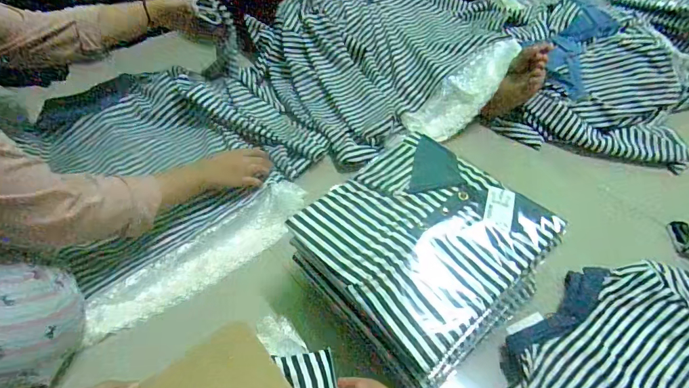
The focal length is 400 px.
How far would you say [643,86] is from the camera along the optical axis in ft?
2.803

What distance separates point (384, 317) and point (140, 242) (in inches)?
17.35

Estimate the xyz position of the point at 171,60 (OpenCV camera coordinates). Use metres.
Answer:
(-0.578, -0.445, 1.315)

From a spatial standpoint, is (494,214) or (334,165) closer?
(494,214)

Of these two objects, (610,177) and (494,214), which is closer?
(494,214)

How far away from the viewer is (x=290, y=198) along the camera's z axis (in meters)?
0.774

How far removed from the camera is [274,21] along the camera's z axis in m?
1.028

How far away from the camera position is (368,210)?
554mm

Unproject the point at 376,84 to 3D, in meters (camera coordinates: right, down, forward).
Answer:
(0.074, -0.253, 0.919)

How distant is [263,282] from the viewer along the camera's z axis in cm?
67.5

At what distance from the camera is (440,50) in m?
0.932

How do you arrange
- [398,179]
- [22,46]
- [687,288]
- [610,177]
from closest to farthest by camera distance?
[398,179], [687,288], [22,46], [610,177]

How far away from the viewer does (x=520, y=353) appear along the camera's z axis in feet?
1.850

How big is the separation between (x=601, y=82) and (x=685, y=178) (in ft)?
0.848

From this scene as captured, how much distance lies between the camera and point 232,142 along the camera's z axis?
83.1 cm

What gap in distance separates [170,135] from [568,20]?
996 mm

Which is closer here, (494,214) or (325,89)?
(494,214)

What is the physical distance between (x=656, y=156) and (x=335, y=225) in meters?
0.718

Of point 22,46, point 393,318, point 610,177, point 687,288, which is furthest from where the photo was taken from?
point 610,177

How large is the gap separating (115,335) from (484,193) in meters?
0.594

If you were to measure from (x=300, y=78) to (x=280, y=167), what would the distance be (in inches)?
10.66

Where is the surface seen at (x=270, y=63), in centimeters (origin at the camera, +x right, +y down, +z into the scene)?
(-19.1, -33.6, 102.0)

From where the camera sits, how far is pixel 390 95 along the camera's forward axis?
0.897 meters
